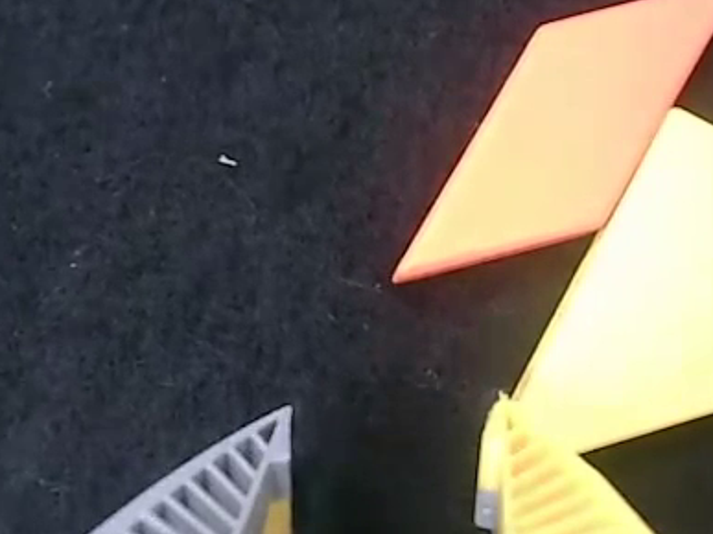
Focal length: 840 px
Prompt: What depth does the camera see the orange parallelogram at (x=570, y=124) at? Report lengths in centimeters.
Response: ~14.3 centimeters

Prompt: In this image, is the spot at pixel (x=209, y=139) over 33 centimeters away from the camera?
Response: No

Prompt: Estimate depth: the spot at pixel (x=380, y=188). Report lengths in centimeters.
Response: ~14.4 centimeters

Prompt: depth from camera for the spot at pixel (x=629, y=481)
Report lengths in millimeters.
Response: ~137 millimeters

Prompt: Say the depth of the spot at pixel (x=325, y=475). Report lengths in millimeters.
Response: ~137 millimeters

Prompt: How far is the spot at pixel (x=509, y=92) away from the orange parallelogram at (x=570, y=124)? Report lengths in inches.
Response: ~0.5 inches

